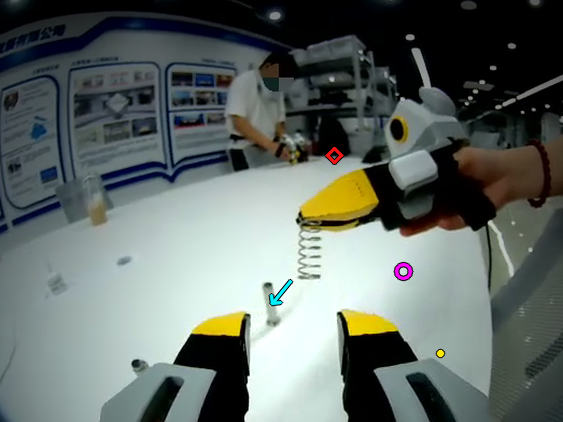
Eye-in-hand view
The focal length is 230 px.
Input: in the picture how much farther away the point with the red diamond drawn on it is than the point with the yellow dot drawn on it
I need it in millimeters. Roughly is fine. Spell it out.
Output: Two thousand two hundred twenty-six millimetres.
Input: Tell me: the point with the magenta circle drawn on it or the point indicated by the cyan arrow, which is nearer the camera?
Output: The point indicated by the cyan arrow.
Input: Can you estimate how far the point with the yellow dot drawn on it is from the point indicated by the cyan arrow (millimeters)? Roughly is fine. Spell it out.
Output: One hundred ninety-five millimetres.
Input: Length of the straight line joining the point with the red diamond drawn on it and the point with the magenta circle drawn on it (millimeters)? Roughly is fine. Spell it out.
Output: Two thousand two hundred twenty-three millimetres.
